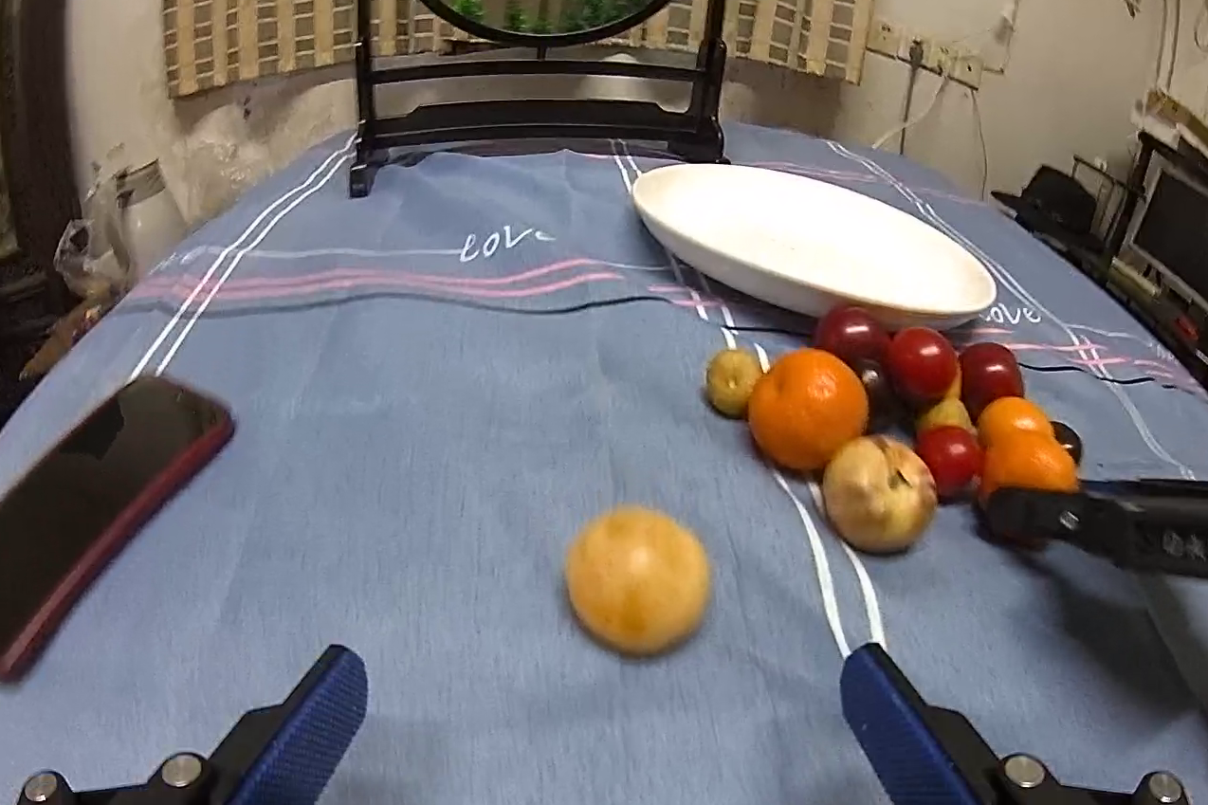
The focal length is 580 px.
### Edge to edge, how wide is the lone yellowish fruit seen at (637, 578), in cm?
approx. 4.1 centimetres

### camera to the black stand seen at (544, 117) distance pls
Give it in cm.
approx. 49.0 centimetres

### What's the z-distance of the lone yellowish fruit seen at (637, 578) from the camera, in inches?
approx. 5.7 inches

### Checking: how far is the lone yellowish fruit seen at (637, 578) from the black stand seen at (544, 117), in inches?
approx. 20.4 inches

